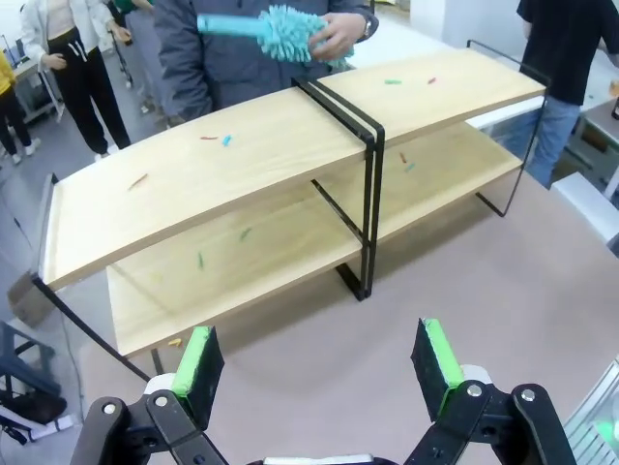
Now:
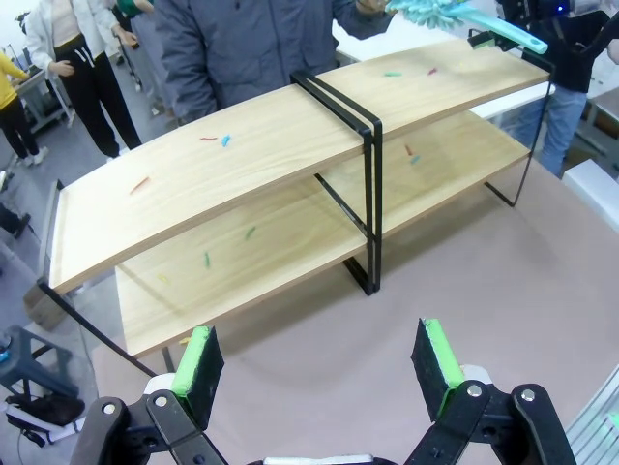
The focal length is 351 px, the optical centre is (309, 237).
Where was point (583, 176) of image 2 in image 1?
[571, 188]
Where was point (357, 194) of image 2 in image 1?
[351, 200]
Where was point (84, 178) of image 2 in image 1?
[80, 173]
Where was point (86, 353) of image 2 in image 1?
[69, 351]
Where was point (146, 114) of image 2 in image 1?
[136, 112]
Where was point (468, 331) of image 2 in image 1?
[458, 338]
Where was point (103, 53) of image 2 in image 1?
[96, 48]
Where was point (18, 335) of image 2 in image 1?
[2, 330]
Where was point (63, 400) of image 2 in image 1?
[45, 398]
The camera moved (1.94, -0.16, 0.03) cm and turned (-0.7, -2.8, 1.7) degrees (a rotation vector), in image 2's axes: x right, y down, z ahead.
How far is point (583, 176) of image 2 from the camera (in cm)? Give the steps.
Same point in image 1: (571, 188)
Lens distortion: too large to triangulate
Estimated depth ≈ 130.0 cm
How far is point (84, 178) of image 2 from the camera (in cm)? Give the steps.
Same point in image 1: (80, 173)
Lens distortion: too large to triangulate
Estimated depth ≈ 44.1 cm
